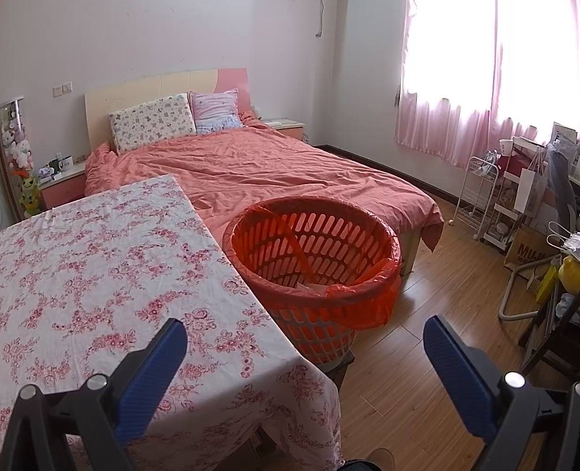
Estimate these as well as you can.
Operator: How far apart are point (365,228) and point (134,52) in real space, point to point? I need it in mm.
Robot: 2434
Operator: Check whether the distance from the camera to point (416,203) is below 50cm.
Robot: nope
